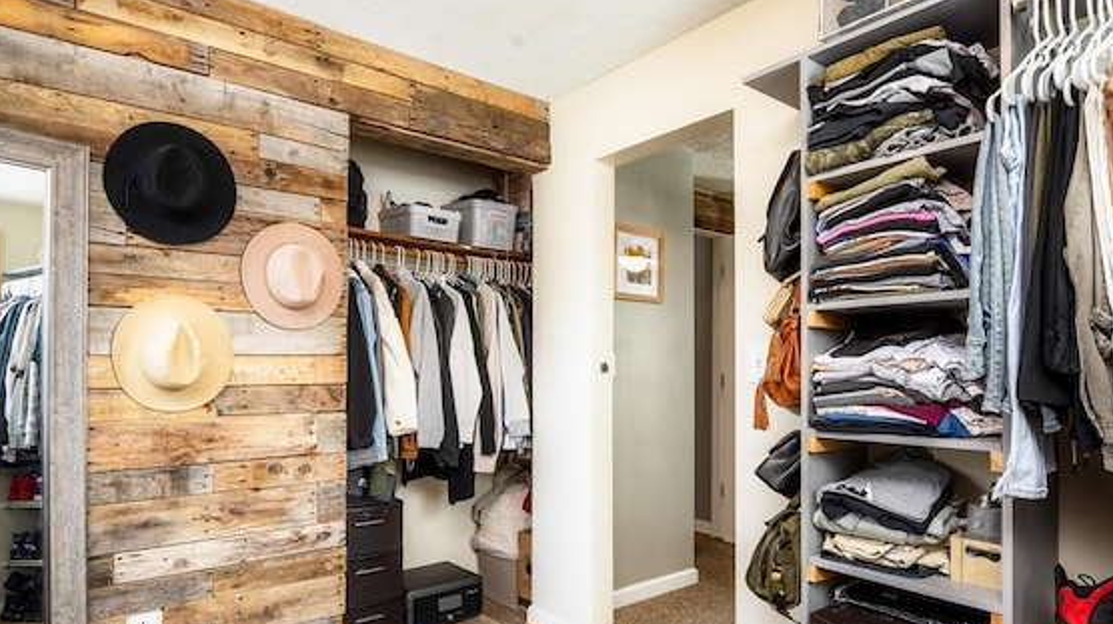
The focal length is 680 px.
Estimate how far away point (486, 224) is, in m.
3.236
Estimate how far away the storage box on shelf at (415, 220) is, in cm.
309.6
